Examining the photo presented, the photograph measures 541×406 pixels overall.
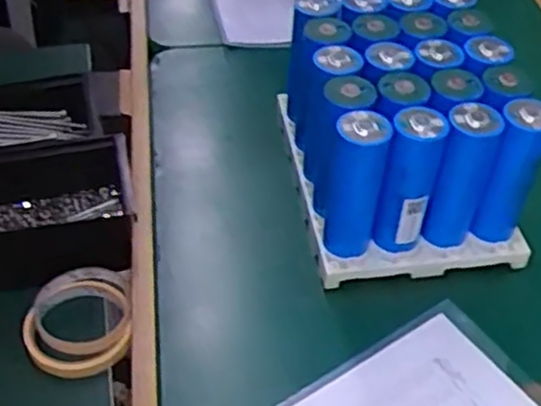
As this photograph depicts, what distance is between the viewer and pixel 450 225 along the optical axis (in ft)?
1.997

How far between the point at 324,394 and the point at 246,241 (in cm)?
17.3

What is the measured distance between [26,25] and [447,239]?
170.4 centimetres

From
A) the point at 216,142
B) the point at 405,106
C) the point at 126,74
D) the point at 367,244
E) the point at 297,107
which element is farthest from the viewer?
the point at 126,74

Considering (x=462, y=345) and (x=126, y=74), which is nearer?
(x=462, y=345)

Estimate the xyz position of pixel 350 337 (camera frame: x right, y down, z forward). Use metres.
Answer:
(0.068, 0.113, 0.625)

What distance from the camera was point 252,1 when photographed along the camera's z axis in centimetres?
97.2

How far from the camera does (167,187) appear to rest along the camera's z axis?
69.7 cm

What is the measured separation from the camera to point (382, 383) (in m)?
0.550

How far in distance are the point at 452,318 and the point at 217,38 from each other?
1.548 ft

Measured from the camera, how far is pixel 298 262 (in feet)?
2.116

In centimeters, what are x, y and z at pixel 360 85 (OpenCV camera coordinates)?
(6.9, -9.0, 56.5)

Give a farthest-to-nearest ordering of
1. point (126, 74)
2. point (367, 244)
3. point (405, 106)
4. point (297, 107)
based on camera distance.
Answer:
point (126, 74), point (297, 107), point (367, 244), point (405, 106)

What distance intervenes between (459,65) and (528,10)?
925mm

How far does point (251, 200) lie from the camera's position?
0.695 m

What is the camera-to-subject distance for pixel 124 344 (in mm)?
605

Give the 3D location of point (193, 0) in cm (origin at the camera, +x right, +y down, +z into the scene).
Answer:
(-10.0, -26.5, 96.5)

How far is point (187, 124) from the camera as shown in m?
0.767

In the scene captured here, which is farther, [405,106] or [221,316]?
[221,316]

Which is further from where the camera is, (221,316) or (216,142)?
(216,142)

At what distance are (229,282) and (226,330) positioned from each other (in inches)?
1.64

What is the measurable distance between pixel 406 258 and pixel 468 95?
14.1 cm

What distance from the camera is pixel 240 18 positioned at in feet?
3.125
